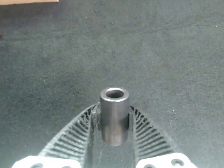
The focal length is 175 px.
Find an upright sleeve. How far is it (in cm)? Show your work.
Pixel: (113, 124)
Edge pixels: (114, 87), (114, 146)
Size in the image = 146 - 87 = 59 px
Actual size ≈ 4.2 cm
Depth = focal length · actual size / size in the image = 175 · 4.2 / 59 = 12.5 cm
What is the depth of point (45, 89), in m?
0.197
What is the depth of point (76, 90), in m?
0.198
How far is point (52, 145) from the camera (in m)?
0.086
